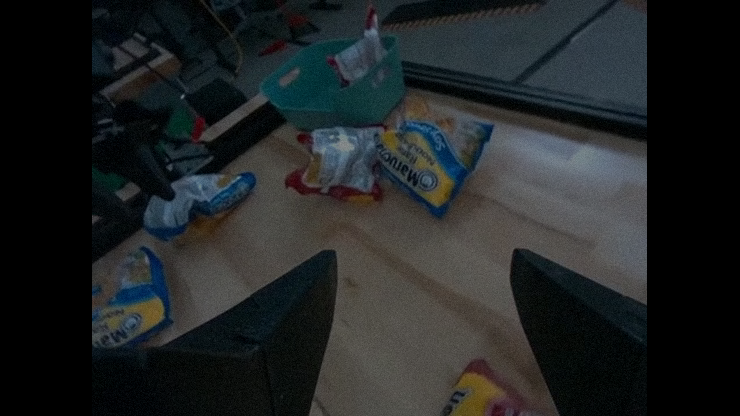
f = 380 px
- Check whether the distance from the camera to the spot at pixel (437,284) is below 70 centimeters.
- yes
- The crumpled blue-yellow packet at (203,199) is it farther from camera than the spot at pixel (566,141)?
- yes
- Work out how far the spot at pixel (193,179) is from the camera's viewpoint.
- 49.5 centimeters
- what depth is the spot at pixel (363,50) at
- 45.7 centimeters
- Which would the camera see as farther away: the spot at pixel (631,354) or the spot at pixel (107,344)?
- the spot at pixel (107,344)
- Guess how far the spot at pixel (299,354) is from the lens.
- 7.8 centimeters
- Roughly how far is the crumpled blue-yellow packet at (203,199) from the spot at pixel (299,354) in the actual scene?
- 44.4 centimeters
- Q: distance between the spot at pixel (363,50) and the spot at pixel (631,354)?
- 45.7 centimeters
